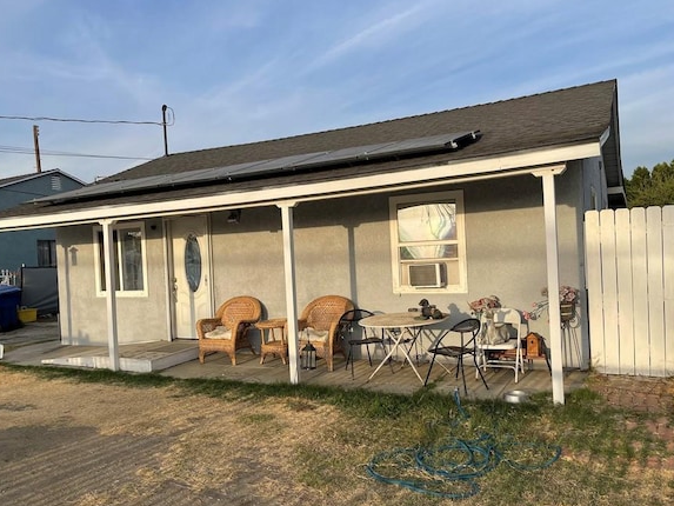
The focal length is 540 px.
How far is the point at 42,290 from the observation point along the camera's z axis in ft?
53.7

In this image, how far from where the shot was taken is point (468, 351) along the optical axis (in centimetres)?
615

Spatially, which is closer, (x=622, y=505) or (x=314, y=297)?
(x=622, y=505)

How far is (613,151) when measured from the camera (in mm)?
9449

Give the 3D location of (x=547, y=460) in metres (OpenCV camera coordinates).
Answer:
(1.49, 1.47, 3.86)

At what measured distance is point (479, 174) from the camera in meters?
5.27

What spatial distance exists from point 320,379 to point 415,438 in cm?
236

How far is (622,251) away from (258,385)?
14.5 ft

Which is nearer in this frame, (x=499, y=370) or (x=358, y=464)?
(x=358, y=464)

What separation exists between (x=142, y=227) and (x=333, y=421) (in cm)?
625

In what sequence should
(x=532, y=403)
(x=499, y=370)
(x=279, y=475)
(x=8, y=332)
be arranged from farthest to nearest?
1. (x=8, y=332)
2. (x=499, y=370)
3. (x=532, y=403)
4. (x=279, y=475)

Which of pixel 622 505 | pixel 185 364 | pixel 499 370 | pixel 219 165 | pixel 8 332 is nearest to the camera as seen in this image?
pixel 622 505

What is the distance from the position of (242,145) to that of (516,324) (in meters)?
7.52

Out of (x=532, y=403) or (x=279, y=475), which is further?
(x=532, y=403)

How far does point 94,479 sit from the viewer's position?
3999mm

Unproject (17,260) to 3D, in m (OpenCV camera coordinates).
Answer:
(-12.43, 0.30, 20.76)

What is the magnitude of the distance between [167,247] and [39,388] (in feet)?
10.6

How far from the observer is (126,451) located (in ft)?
15.0

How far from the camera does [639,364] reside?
5981 millimetres

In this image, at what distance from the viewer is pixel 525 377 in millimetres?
6250

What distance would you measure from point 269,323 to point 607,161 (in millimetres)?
6783

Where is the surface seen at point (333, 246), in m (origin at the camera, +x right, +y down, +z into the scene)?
(-0.05, -0.10, 8.00)

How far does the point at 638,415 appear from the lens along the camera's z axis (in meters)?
4.70
